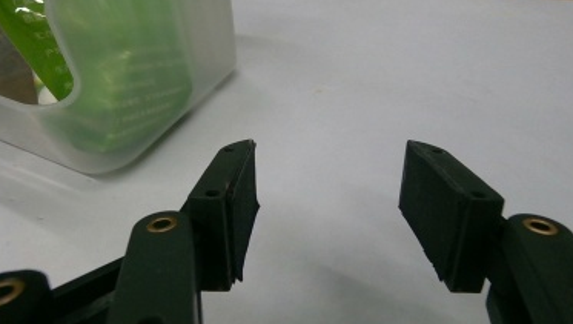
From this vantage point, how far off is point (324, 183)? Around 16.0cm.
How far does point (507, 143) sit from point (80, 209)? Around 21.5cm.
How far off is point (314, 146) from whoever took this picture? About 17.9cm from the camera.
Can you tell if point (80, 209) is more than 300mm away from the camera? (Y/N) N
